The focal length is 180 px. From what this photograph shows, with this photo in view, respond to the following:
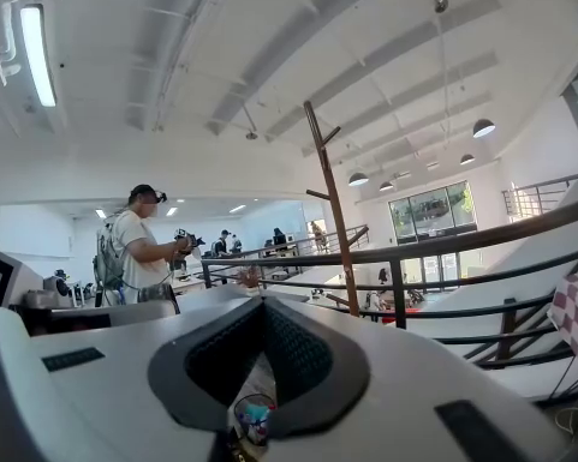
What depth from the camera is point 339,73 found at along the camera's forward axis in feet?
8.619

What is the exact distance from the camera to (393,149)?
18.531ft

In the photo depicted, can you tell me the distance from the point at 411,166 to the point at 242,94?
6.439 meters

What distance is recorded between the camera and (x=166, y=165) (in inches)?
108.60

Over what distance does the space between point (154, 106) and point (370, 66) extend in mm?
3724

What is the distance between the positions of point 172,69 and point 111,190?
7.118 ft

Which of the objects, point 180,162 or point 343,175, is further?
point 343,175

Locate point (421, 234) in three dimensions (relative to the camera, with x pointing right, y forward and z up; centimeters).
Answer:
(546.7, 681.6, -23.2)

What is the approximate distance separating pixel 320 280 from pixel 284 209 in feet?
7.999

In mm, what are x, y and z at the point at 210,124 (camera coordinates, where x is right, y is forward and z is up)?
(-1540, 3063, 2153)

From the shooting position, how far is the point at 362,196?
7.073 m

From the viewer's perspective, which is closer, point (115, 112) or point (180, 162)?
point (115, 112)

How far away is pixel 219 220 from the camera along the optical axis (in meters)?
5.092

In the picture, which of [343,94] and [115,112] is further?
[343,94]

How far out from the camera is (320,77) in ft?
8.723

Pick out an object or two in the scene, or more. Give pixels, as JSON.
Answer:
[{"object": "little bin", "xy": [251, 418]}]

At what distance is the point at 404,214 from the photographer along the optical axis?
6.984m

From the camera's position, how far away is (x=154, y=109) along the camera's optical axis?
77.86 inches
